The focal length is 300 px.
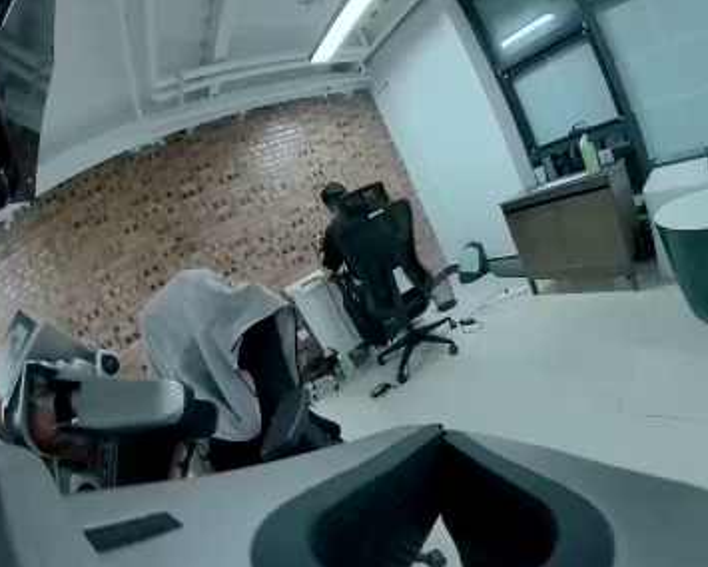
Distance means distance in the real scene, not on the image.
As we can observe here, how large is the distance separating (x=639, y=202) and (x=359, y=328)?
2.63m

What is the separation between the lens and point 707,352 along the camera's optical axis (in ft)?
2.11

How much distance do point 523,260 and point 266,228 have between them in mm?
2114

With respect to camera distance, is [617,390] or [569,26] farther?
[569,26]

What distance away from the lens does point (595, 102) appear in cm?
158.7

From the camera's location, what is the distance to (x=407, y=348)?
200.0 cm

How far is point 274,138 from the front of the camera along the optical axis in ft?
8.92

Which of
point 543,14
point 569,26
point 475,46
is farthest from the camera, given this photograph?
point 475,46

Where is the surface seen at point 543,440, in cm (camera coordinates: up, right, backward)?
(-60.7, 67.2, -89.6)

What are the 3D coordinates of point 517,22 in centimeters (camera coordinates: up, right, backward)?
(221.8, 118.6, -177.5)

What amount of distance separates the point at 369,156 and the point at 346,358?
2085 mm

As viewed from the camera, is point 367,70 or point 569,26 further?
point 367,70

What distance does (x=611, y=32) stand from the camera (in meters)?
1.23

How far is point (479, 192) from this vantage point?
8.534 feet

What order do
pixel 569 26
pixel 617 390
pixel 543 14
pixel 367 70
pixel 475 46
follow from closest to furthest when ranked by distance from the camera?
pixel 617 390 < pixel 569 26 < pixel 543 14 < pixel 475 46 < pixel 367 70

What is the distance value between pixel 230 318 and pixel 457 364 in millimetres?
1334

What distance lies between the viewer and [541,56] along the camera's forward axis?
1746mm

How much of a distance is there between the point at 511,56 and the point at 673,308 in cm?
230.4

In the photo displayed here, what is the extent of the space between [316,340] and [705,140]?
3524 millimetres

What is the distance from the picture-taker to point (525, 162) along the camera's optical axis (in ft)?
7.26

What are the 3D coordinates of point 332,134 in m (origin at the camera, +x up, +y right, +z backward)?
(1.491, -0.277, -2.958)

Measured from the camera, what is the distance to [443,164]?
2.81m
